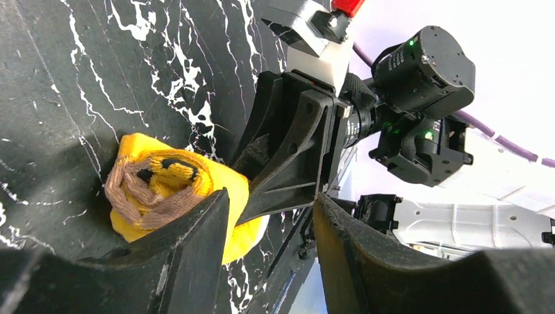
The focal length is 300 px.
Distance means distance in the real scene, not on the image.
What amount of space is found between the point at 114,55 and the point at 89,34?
0.055ft

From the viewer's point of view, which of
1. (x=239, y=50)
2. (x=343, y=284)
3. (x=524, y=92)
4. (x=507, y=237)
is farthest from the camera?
(x=524, y=92)

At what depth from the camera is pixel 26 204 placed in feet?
0.459

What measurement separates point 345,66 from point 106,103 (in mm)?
165

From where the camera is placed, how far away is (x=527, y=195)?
310mm

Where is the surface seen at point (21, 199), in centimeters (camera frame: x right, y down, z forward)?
(-12.0, 2.0, 13.8)

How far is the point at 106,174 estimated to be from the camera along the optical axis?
0.578ft

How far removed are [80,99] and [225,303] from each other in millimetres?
246

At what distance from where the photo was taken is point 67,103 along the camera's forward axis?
152 millimetres

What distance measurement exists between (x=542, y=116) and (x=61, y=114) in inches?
30.85

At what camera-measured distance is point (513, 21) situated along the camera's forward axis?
548mm

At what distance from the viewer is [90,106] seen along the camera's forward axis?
0.534 ft

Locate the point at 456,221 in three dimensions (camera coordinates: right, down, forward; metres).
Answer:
(0.261, 0.095, 0.438)

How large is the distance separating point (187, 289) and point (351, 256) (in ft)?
0.157

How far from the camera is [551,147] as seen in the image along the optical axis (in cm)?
61.8

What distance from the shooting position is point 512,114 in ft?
2.031

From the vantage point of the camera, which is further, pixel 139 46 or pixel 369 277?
pixel 139 46

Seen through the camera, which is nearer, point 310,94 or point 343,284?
point 343,284

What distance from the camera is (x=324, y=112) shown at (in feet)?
0.728

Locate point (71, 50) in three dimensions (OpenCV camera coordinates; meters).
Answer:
(-0.105, -0.055, 0.151)

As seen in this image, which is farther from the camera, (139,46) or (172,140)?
(172,140)

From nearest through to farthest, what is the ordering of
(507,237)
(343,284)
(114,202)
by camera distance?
(343,284) → (114,202) → (507,237)

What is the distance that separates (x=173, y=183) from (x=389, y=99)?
7.76 inches
